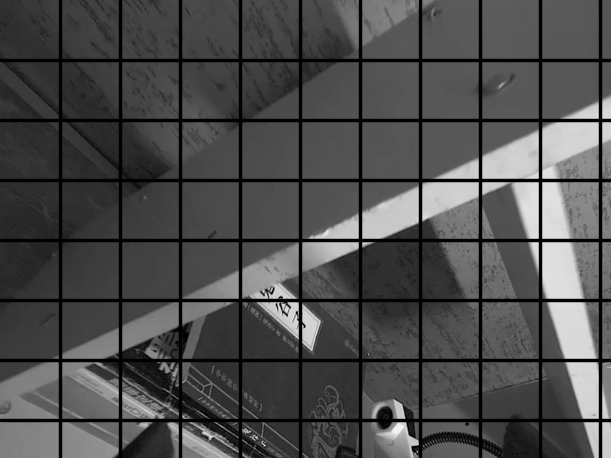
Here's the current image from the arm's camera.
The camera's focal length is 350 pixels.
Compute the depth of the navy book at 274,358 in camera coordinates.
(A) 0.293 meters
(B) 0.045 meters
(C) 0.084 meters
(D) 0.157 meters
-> (A)
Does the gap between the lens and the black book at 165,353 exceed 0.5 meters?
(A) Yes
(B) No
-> (B)
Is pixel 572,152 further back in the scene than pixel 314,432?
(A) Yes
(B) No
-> (B)
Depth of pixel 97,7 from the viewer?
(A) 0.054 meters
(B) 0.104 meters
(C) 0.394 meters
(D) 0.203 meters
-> (C)
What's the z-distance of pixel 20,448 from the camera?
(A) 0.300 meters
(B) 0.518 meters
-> (A)
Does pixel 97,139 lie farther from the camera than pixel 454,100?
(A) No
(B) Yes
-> (B)
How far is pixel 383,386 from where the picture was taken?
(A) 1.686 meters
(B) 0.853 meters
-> (B)
